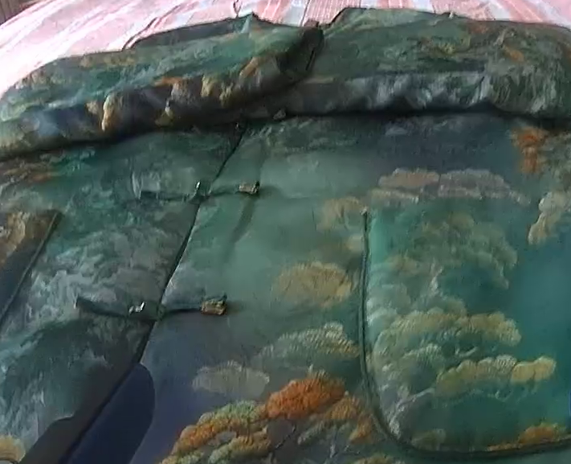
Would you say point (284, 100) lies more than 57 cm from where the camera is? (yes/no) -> no
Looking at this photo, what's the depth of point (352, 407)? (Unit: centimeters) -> ~18 cm
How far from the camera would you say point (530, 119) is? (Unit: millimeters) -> ~316 mm
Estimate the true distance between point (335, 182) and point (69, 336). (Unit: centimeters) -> ~17 cm
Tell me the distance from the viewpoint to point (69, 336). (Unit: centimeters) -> ~23 cm
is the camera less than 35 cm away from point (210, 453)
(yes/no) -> yes
